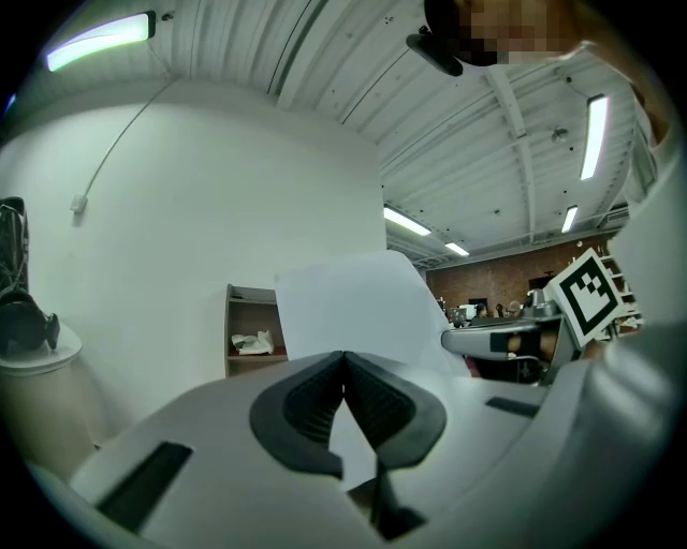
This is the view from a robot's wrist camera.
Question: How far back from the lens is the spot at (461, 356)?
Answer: Depth: 0.151 m.

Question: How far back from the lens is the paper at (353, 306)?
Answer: Depth: 0.178 m.

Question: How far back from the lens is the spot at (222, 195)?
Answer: Depth: 0.647 m.

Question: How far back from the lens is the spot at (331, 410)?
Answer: Depth: 0.086 m.

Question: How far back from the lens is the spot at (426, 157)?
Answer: Depth: 1.526 m.

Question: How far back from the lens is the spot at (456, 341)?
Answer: Depth: 0.148 m.

